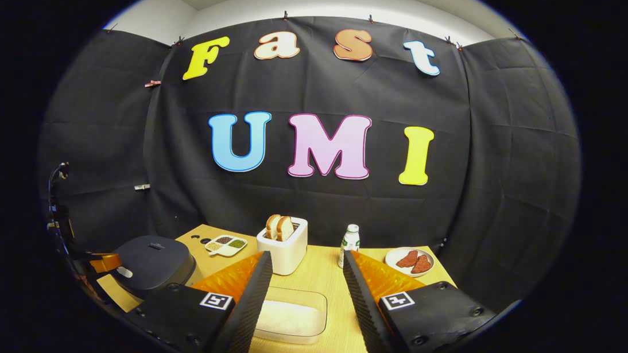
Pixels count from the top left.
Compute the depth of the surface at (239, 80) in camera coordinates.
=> 29.7 inches
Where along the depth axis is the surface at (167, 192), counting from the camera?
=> 31.0 inches
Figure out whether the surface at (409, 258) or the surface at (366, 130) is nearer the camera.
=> the surface at (409, 258)
